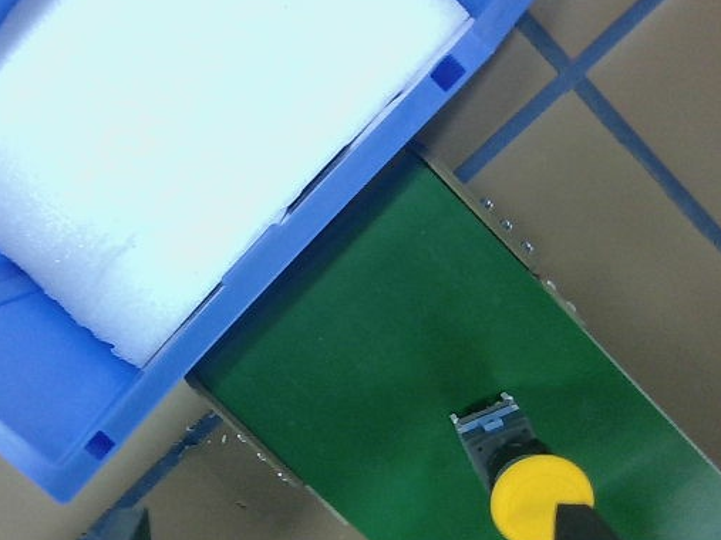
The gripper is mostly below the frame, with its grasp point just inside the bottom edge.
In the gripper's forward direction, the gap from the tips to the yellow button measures 7.1 centimetres.
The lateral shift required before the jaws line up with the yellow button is 7.4 centimetres right.
